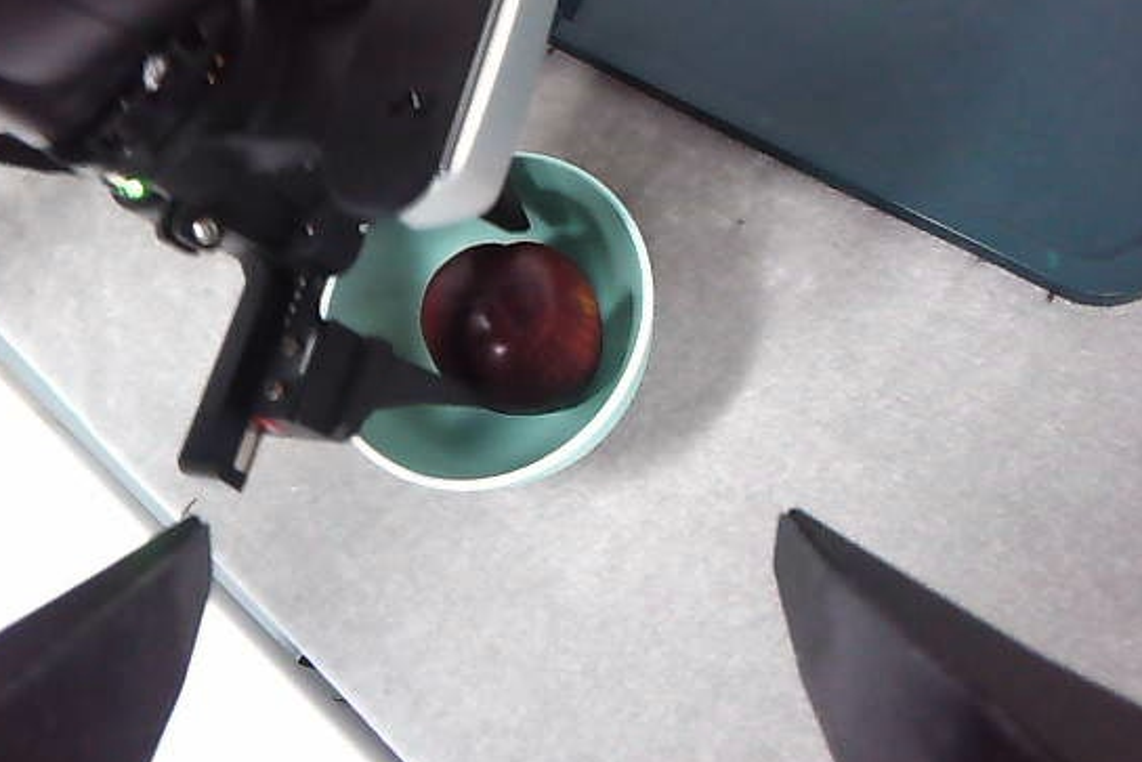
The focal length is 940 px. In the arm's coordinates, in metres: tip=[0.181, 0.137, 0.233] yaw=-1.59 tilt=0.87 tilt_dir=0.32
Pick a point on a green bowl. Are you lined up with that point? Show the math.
Green bowl: at (437, 446)
Where the gripper would land, going straight down: (737, 674)
Gap right in the image ~ -0.089 m
Gap up in the image ~ 0.072 m
Image right, in the arm's axes = (cos(yaw), sin(yaw)) = (cos(-1.59), sin(-1.59)) = (-0.019, -1.000)
Image up, in the arm's axes = (-sin(yaw), cos(yaw)) = (1.000, -0.019)
Move = gap right * image right + gap up * image up = -0.089 * (-0.019, -1.000) + 0.072 * (1.000, -0.019) = (0.074, 0.088) m
Target = tip + move = (0.181, 0.137) + (0.074, 0.088) = (0.255, 0.225) m
Length of the move = sqrt(0.074**2 + 0.088**2) = 0.115 m
Lined up (within 0.02 m)? 0.115 >= 0.02, so no
